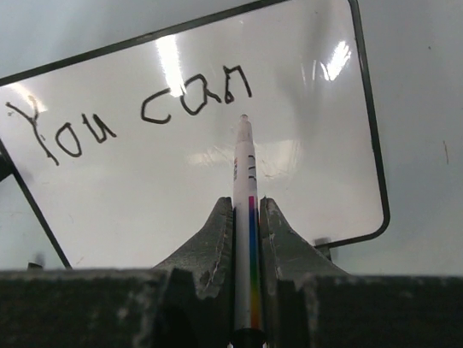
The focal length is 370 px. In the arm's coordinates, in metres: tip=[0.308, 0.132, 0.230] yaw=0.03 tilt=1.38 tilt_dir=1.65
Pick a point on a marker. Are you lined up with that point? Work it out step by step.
Marker: at (249, 335)
Going straight down, the gripper lands at: (249, 206)
Error right in the image ≈ 0.011 m
Error up in the image ≈ -0.050 m
Image right, in the arm's axes = (cos(yaw), sin(yaw)) = (cos(0.03), sin(0.03)) = (1.000, 0.030)
Image up, in the arm's axes = (-sin(yaw), cos(yaw)) = (-0.030, 1.000)
Move = error right * image right + error up * image up = 0.011 * (1.000, 0.030) + (-0.050) * (-0.030, 1.000) = (0.012, -0.050) m
Target = tip + move = (0.308, 0.132) + (0.012, -0.050) = (0.320, 0.082) m
Distance to move = sqrt(0.012^2 + (-0.050)^2) = 0.051 m
Lined up (within 0.02 m)? 0.051 >= 0.02, so no
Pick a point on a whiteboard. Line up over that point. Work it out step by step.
Whiteboard: at (110, 121)
Going straight down, the gripper lands at: (249, 206)
Error right in the image ≈ -0.128 m
Error up in the image ≈ 0.107 m
Image right, in the arm's axes = (cos(yaw), sin(yaw)) = (cos(0.03), sin(0.03)) = (1.000, 0.030)
Image up, in the arm's axes = (-sin(yaw), cos(yaw)) = (-0.030, 1.000)
Move = error right * image right + error up * image up = -0.128 * (1.000, 0.030) + 0.107 * (-0.030, 1.000) = (-0.131, 0.103) m
Target = tip + move = (0.308, 0.132) + (-0.131, 0.103) = (0.177, 0.235) m
Distance to move = sqrt((-0.131)^2 + 0.103^2) = 0.167 m
Lined up to begin with (within 0.02 m)? 0.167 >= 0.02, so no
